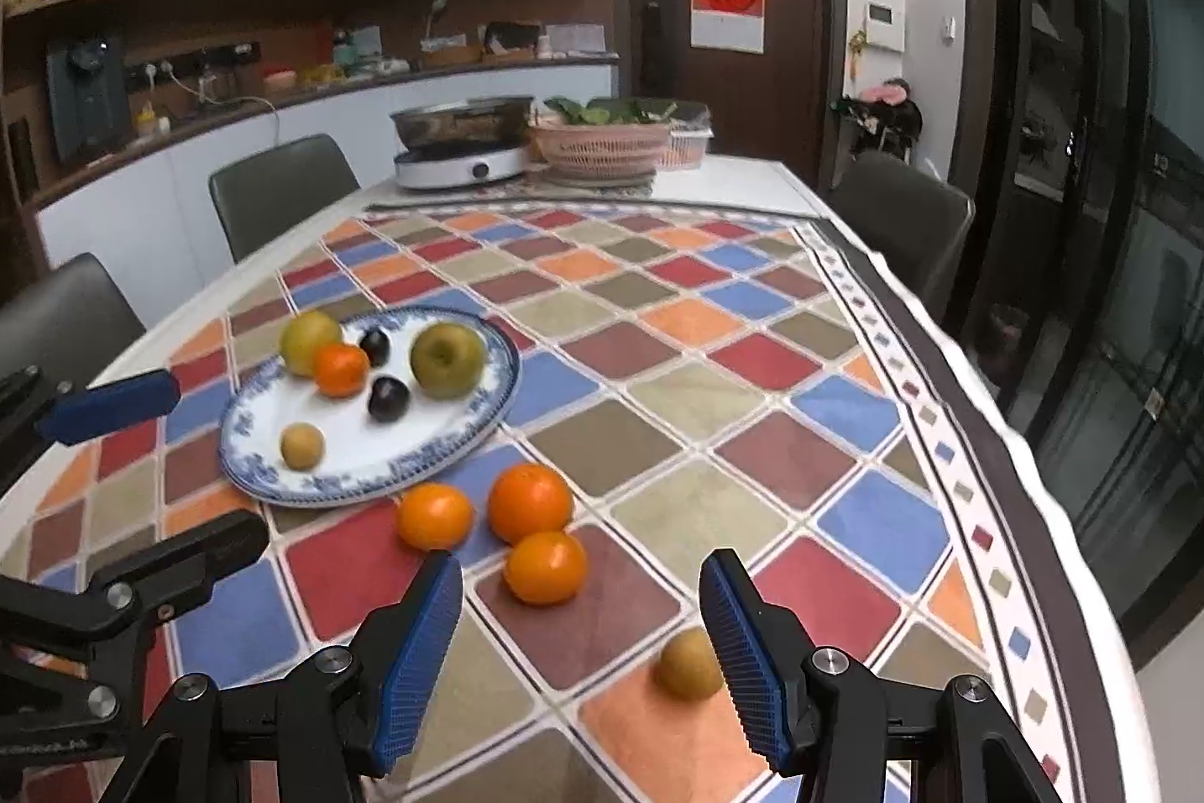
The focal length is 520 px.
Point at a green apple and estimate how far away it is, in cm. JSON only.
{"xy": [448, 355], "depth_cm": 30.5}
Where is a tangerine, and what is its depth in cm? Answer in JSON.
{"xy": [528, 500], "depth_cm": 22.2}
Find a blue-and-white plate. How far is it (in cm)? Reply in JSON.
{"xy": [369, 458], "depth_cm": 28.3}
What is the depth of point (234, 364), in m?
0.38
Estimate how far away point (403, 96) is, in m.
1.68
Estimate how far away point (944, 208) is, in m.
0.51
